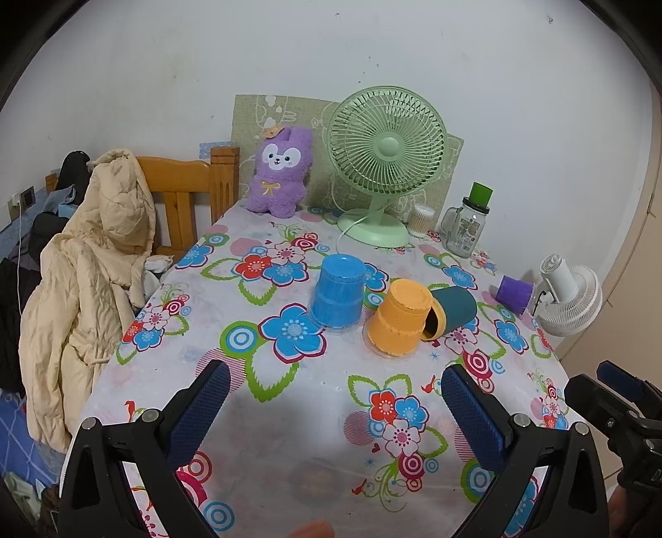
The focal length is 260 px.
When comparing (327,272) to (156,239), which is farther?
(156,239)

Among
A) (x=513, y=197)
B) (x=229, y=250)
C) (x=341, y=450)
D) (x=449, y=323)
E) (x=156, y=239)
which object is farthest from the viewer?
(x=156, y=239)

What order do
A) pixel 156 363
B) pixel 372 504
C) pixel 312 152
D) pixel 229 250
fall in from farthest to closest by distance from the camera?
pixel 312 152 → pixel 229 250 → pixel 156 363 → pixel 372 504

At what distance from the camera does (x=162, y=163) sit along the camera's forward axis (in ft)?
1.720

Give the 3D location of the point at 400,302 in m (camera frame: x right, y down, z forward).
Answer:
(0.070, 0.015, 0.261)

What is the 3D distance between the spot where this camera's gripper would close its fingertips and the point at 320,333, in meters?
0.188

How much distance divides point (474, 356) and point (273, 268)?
0.344m

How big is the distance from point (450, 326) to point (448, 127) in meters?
0.526

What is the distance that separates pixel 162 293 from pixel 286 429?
0.262 meters

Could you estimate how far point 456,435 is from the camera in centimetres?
22.3

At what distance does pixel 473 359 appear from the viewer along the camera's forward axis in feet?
1.046

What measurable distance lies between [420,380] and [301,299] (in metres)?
0.194

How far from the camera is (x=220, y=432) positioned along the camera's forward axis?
192mm

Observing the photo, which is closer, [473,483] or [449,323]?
[473,483]

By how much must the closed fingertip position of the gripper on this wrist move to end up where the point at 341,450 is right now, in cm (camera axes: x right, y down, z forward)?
(0.8, 11.5, 7.2)

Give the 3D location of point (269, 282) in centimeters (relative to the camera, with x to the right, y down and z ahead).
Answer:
(-9.8, -1.0, 37.8)

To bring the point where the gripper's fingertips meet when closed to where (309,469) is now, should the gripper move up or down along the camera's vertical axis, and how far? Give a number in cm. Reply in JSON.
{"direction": "down", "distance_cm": 12.5}

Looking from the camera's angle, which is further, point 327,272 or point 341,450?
point 327,272

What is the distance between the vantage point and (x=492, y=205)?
63.2 cm

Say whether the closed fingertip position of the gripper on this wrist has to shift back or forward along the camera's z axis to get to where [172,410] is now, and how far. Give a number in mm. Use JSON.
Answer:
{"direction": "back", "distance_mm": 62}

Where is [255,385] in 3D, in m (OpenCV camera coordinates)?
(-0.081, 0.100, 0.242)

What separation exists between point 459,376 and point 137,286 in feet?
2.007

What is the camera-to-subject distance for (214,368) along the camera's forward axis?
0.097m

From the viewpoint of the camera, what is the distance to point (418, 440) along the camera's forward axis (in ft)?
0.711

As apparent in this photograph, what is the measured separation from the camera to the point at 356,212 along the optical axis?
594mm

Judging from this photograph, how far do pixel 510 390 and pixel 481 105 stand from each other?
670 mm

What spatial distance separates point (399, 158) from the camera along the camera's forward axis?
385 millimetres
